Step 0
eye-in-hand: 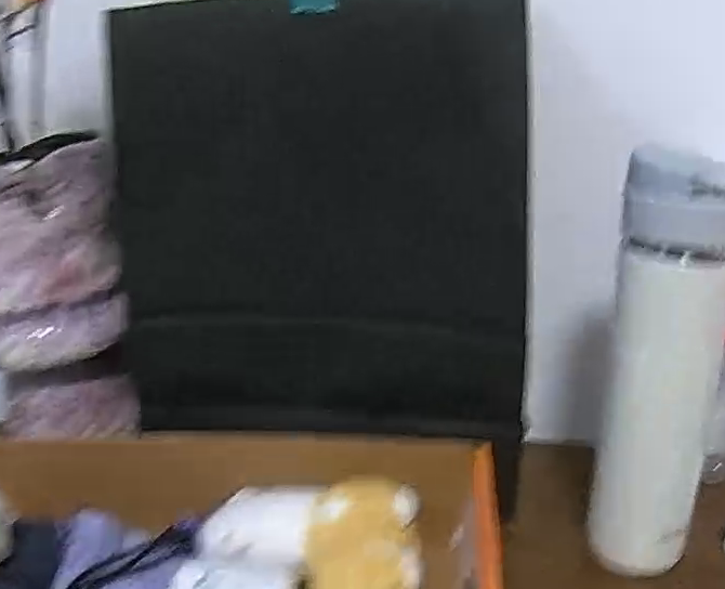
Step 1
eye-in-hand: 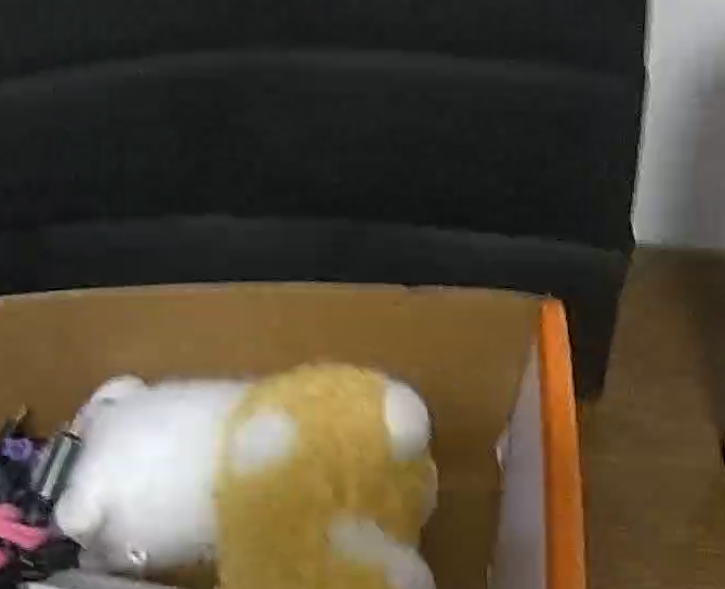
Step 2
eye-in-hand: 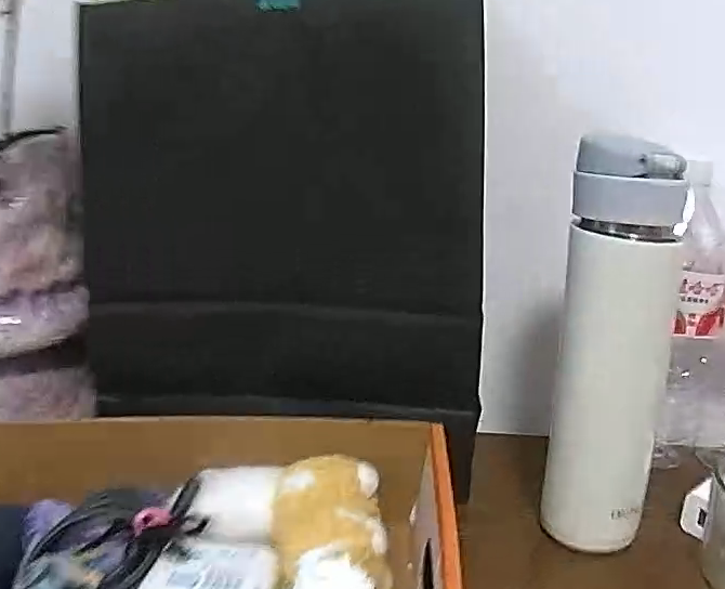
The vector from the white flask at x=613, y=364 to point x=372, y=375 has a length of 5.8 in.
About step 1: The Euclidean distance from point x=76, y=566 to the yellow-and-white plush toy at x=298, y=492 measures 2.5 in.
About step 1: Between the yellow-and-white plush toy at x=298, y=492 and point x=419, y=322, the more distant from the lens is point x=419, y=322.
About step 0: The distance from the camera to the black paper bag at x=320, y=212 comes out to 18.2 in.
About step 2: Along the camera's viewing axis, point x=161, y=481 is 18.1 in out.
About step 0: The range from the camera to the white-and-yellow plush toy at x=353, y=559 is 14.5 in.
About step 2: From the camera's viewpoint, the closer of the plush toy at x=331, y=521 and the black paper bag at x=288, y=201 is the plush toy.
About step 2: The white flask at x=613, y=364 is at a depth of 16.3 in.
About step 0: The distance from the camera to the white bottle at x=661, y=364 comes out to 15.5 in.
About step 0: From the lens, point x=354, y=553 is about 14.7 in away.
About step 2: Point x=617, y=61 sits 20.7 in from the camera.
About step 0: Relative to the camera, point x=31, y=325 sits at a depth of 19.7 in.
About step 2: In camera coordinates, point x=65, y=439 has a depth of 18.0 in.
